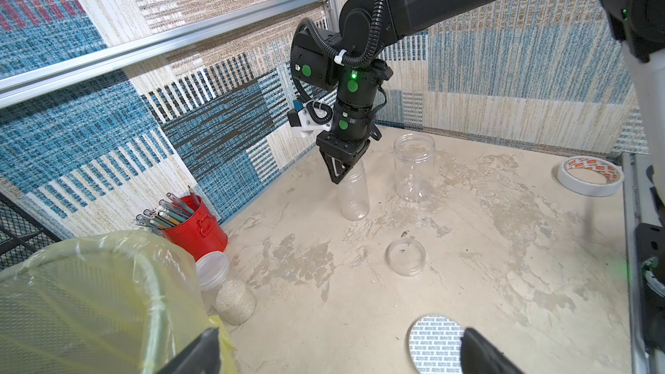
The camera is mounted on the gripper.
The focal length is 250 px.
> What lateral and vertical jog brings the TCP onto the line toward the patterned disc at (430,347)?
118 mm right, then 256 mm down
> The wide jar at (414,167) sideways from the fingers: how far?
145 mm right
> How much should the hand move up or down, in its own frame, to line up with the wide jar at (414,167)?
122 mm down
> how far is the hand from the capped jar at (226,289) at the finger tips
384 mm
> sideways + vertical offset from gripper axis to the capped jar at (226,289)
190 mm left, then 247 mm down
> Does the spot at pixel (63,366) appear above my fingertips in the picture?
no
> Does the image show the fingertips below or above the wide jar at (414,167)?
below
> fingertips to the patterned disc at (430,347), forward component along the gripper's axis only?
142 mm
